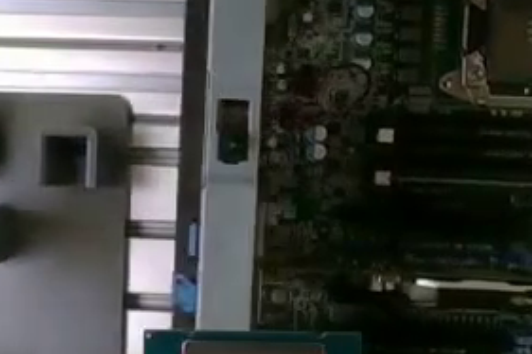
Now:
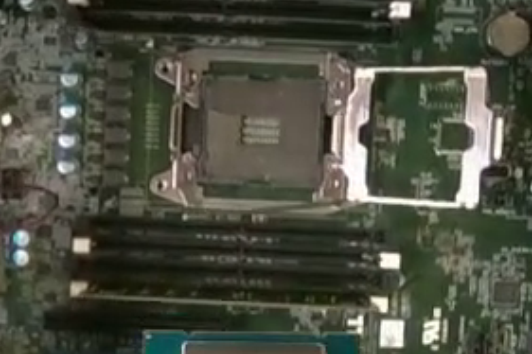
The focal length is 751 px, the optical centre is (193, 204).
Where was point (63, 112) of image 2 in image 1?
[358, 12]
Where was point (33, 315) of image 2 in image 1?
[321, 210]
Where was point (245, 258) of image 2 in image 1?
[528, 153]
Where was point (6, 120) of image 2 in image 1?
[307, 17]
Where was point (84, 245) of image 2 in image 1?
[388, 135]
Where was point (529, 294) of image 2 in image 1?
out of view
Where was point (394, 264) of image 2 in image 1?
out of view
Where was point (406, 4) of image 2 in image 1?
out of view
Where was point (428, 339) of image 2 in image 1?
out of view
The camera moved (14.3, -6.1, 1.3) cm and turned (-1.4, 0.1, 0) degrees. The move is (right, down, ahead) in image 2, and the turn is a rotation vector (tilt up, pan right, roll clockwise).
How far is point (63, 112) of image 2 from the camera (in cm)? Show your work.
Same point in image 1: (358, 12)
Lens distortion: small
Corrected for the turn = (358, 12) rotated by (1.4, -0.1, 0) degrees = (358, -8)
Shift in x = 358 - 63 = 295 px
Pixels from centre = 358 - 193 = 165 px
Depth = (focal length * move right - pixels from centre * move ahead) / shift = (751 * 14.3 - 165 * 1.3) / 295 = (10739.3 - 214.5) / 295 = 10524.8 / 295 = 35.7 cm
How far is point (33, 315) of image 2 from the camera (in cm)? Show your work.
Same point in image 1: (321, 210)
Lens distortion: small
Corrected for the turn = (321, 210) rotated by (1.4, -0.1, 0) degrees = (320, 192)
Shift in x = 320 - 33 = 287 px
Pixels from centre = 320 - 193 = 127 px
Depth = (focal length * move right - pixels from centre * move ahead) / shift = (751 * 14.3 - 127 * 1.3) / 287 = (10739.3 - 165.1) / 287 = 10574.2 / 287 = 36.8 cm
